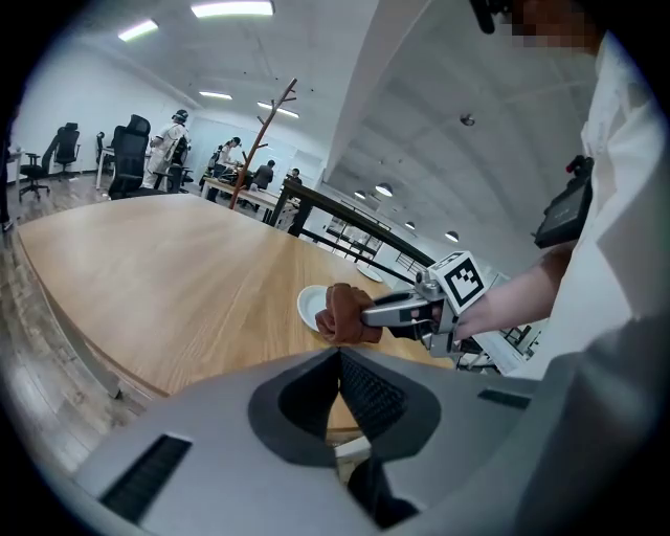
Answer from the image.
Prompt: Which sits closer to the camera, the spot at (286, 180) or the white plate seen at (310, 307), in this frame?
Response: The white plate seen at (310, 307)

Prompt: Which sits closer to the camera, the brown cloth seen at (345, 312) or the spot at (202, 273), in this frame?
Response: The brown cloth seen at (345, 312)

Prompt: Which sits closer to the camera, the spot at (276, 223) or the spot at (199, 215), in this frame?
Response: The spot at (199, 215)

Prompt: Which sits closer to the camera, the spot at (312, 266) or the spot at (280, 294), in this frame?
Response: The spot at (280, 294)

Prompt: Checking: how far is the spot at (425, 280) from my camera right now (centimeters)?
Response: About 23.7 cm

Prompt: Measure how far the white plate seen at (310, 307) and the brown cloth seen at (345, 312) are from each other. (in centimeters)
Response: About 14.9 cm

